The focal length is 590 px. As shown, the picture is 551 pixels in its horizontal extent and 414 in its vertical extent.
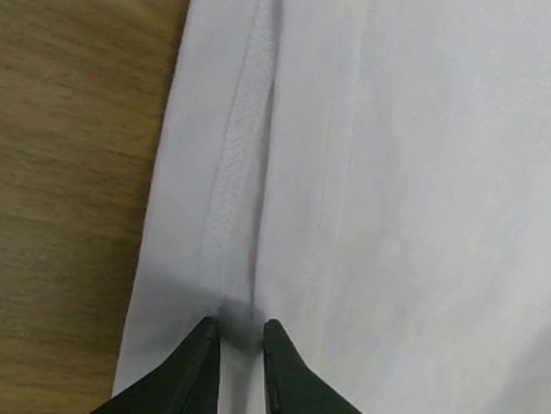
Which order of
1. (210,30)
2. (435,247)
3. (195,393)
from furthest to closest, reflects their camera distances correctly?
1. (435,247)
2. (210,30)
3. (195,393)

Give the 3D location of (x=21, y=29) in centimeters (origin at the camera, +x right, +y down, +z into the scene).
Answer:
(-5.4, -3.7, 12.7)

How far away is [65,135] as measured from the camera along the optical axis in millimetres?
134

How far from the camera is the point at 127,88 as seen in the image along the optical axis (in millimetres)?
134

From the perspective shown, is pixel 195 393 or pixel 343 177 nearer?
pixel 195 393

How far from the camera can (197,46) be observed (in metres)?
0.134

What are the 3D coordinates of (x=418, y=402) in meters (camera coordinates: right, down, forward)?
(0.042, 0.057, 0.168)

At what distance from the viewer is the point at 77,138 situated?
13.5 cm

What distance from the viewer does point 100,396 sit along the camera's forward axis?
0.151m

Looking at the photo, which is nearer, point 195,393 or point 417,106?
point 195,393

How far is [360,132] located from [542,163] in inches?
2.00

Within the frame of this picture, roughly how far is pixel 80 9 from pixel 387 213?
0.281 feet

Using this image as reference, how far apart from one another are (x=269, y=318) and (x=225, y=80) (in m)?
0.060

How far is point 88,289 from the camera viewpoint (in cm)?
14.3

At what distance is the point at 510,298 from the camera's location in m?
0.164

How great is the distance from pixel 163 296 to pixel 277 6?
0.074m

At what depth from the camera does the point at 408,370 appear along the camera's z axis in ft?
0.541

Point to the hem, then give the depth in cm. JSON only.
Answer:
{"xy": [237, 174], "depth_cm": 14.3}
